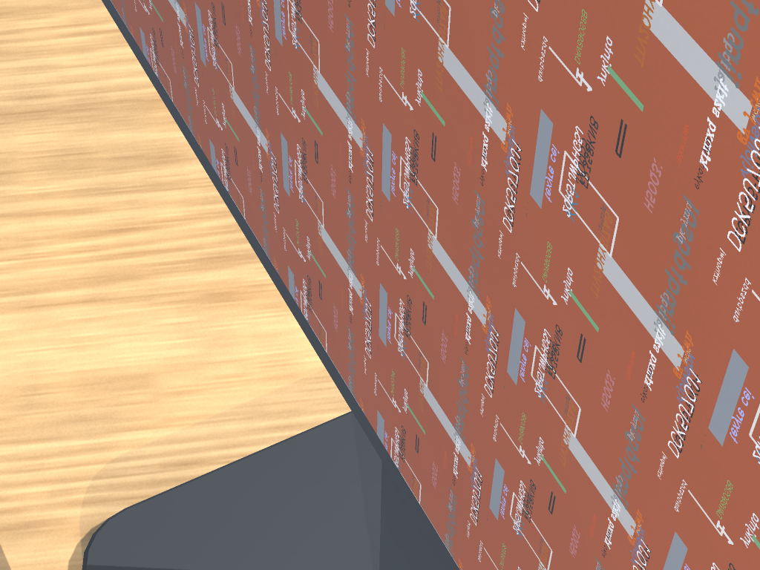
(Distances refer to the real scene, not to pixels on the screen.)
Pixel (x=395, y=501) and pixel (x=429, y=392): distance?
0.115 m
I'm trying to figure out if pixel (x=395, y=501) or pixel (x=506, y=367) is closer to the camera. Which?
Pixel (x=506, y=367)
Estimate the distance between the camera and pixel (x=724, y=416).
0.259 m
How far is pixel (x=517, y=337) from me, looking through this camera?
0.329 m
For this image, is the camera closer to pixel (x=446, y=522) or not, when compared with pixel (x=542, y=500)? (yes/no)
No
